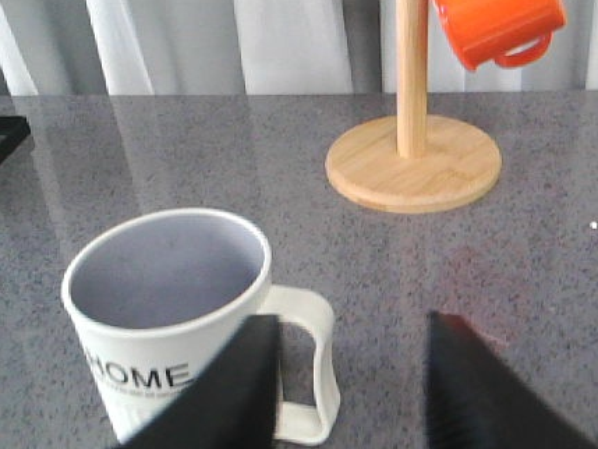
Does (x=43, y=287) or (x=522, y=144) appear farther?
(x=522, y=144)

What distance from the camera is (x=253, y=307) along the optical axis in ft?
0.886

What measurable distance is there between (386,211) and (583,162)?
15.9 centimetres

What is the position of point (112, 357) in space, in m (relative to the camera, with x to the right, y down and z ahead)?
(-0.069, 0.049, 0.265)

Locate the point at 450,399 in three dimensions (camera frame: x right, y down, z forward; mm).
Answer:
(19, 22, 86)

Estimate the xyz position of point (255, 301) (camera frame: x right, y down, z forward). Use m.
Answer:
(-0.017, 0.030, 0.271)

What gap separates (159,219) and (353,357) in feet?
0.416

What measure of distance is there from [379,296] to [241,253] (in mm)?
119

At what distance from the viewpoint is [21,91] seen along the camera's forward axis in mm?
706

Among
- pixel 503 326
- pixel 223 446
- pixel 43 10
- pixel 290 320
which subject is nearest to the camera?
pixel 223 446

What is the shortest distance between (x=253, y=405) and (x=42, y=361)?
0.333 m

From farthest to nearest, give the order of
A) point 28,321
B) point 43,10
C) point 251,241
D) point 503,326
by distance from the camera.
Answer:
point 43,10, point 28,321, point 503,326, point 251,241

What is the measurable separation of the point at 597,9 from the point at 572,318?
320 mm

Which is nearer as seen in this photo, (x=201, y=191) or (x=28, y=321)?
(x=28, y=321)

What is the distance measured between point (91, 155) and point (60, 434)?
290 mm

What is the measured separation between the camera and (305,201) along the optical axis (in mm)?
496

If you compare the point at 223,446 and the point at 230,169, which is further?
the point at 230,169

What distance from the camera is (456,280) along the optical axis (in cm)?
40.8

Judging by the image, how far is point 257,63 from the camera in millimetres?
653

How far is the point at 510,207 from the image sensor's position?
1.521 feet

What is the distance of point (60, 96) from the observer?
0.693 metres

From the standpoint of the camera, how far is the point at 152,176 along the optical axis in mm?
546

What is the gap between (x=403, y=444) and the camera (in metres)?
0.319
